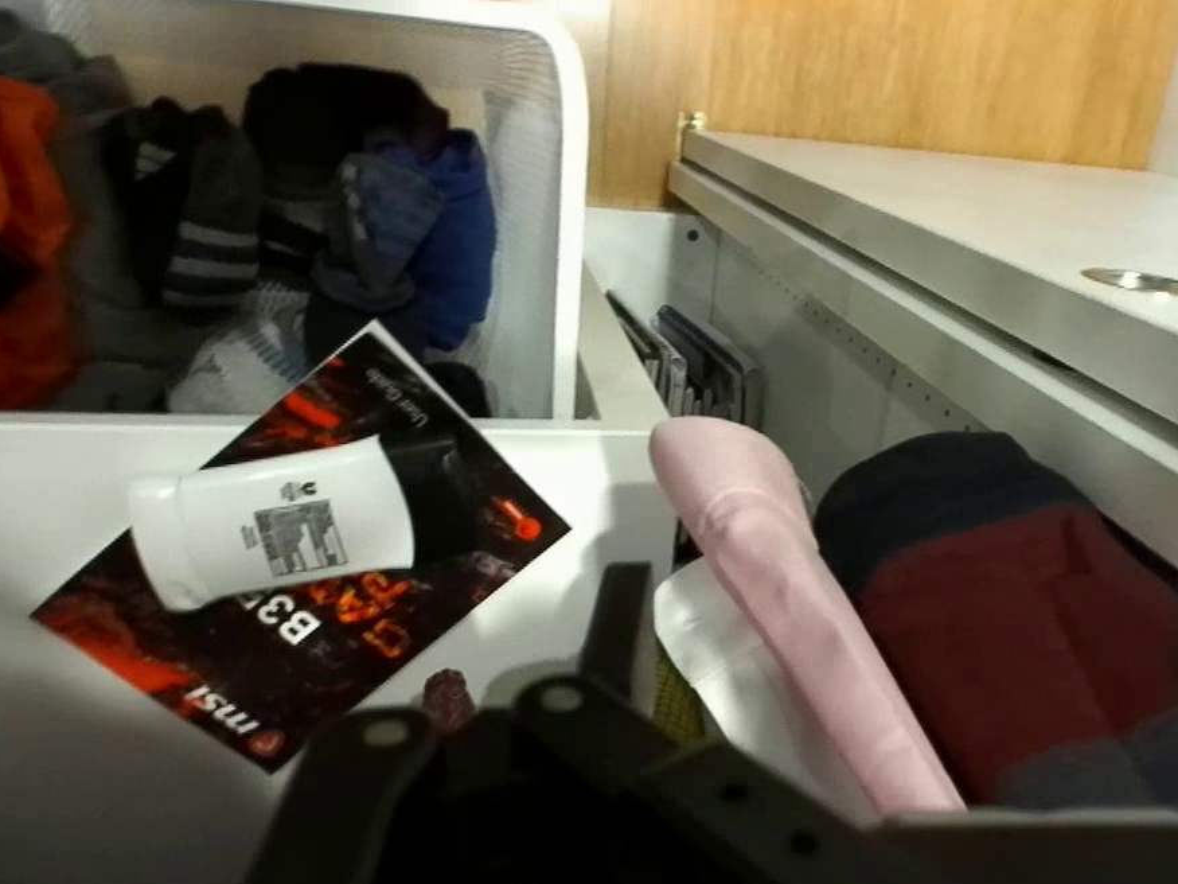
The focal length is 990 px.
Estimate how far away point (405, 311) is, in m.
0.587
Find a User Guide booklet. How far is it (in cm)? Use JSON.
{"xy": [257, 664], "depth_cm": 50.6}
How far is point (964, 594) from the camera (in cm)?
35.6
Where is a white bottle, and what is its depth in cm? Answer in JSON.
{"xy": [346, 509], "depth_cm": 45.6}
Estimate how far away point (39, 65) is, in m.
0.507
